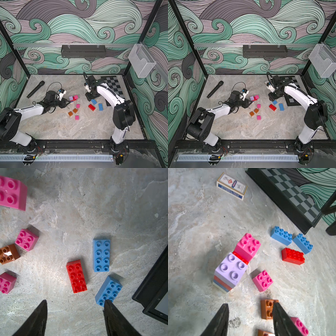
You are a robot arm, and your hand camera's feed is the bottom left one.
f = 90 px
Query: check: width of the loose bricks @ (76, 276) < 15 mm? (Y/N)
Result: N
Query: So how long's the loose bricks @ (76, 276)? Tell me briefly.
Result: About 67 mm, I think.
Query: Depth to the loose bricks @ (76, 276), please. Answer in a sentence.
Result: That's 202 mm.
